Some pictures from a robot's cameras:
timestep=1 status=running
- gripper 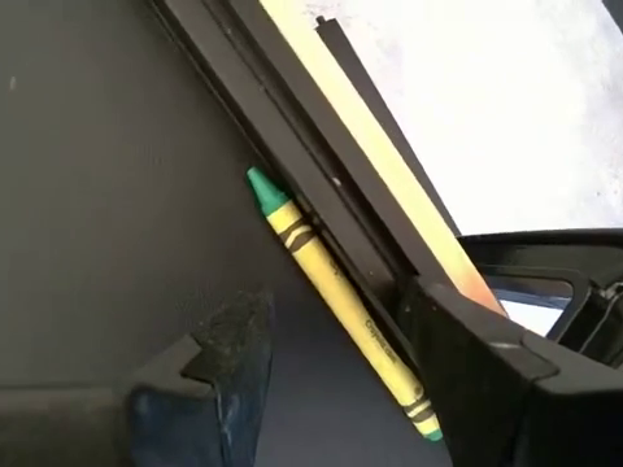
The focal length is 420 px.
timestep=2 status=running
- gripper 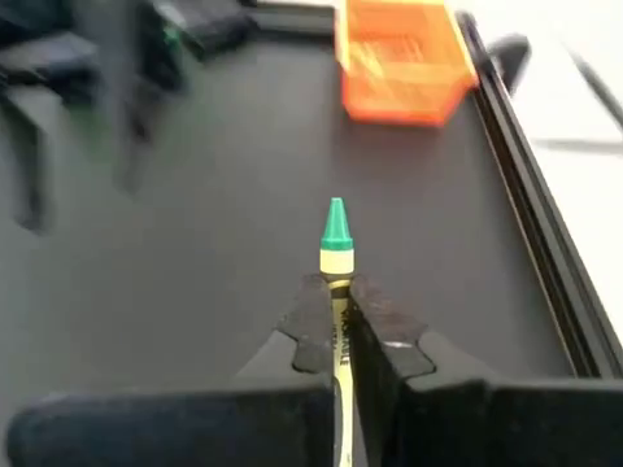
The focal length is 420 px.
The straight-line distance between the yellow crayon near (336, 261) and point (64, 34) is 0.15 meters.
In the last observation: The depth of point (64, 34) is 0.16 meters.
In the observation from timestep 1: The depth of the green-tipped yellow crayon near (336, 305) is 0.10 meters.
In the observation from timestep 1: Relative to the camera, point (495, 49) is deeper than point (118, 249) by 0.78 meters.
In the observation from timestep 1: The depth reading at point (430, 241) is 0.10 meters.
